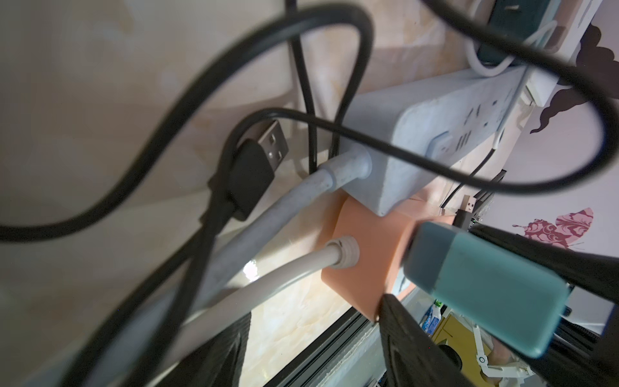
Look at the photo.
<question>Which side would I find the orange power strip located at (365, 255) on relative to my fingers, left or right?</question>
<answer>right</answer>
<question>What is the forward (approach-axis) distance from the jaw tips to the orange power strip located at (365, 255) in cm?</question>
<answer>1.1 cm</answer>
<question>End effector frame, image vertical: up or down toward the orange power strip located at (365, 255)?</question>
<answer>up</answer>
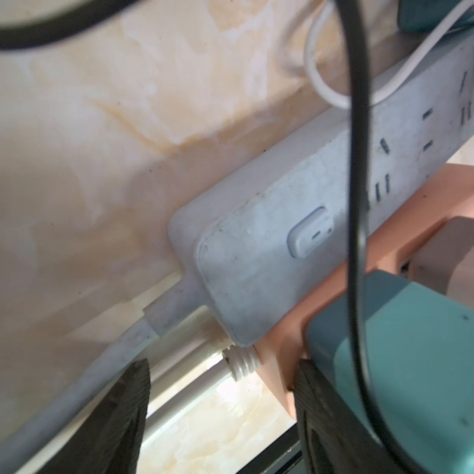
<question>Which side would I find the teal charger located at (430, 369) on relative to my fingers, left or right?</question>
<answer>right</answer>
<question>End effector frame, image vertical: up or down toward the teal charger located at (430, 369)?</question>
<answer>up</answer>
